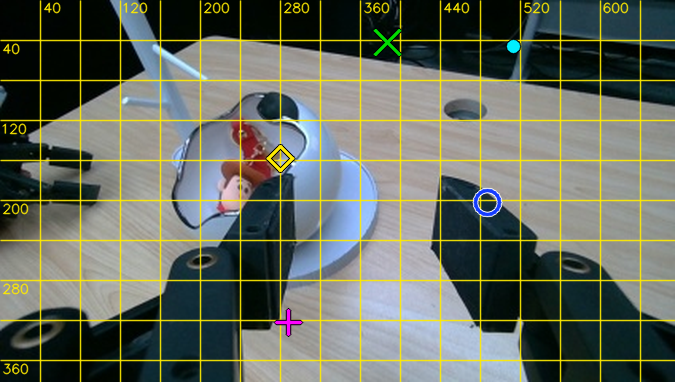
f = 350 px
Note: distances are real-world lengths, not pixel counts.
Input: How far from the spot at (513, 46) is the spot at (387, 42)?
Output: My estimate is 62.5 centimetres.
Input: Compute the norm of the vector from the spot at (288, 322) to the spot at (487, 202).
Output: That's roughly 20.9 centimetres.
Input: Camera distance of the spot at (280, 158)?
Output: I'd say 34.1 centimetres.
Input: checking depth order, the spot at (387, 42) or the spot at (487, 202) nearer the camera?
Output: It's the spot at (487, 202).
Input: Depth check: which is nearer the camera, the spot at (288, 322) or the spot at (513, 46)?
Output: The spot at (288, 322) is closer.
